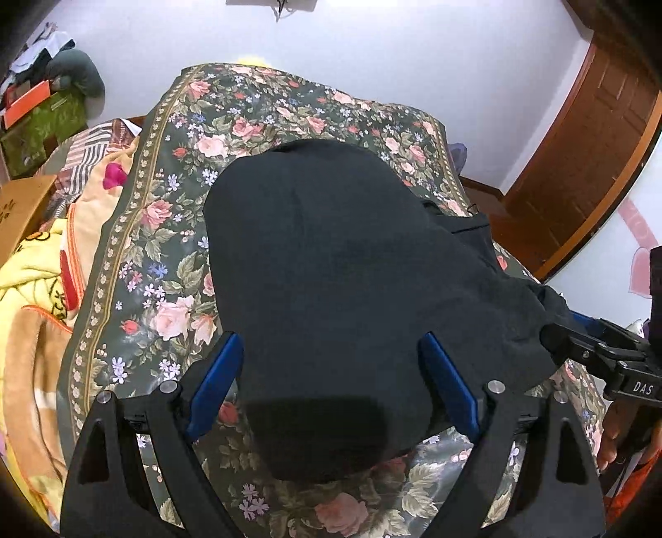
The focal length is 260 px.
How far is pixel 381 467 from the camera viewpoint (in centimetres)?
12.8

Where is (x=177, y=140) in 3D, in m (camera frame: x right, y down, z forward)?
(-0.241, -0.197, 0.306)

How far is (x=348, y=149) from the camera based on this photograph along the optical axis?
211 millimetres

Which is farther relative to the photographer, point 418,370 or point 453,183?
point 453,183

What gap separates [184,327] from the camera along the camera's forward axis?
0.21 m

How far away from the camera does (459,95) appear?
3.706ft

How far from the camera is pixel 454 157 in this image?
4.004 feet

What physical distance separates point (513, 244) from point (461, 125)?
90.7 centimetres

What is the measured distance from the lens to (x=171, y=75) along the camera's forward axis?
0.79 meters

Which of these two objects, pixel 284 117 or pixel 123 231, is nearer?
pixel 123 231

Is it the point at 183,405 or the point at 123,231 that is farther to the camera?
the point at 123,231

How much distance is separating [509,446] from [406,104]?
1545 mm

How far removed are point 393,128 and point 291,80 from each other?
0.28 meters

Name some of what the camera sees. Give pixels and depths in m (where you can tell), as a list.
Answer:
- wooden door (579,165)
- floral bedspread (165,231): 0.271 m
- cardboard box (20,215)
- black zip-up garment (331,248): 0.143 m

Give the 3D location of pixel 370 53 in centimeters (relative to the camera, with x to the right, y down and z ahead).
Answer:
(19.3, -105.8, 92.2)

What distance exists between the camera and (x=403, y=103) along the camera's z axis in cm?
118.0

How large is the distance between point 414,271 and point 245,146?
0.34 metres

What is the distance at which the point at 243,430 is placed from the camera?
0.457 feet
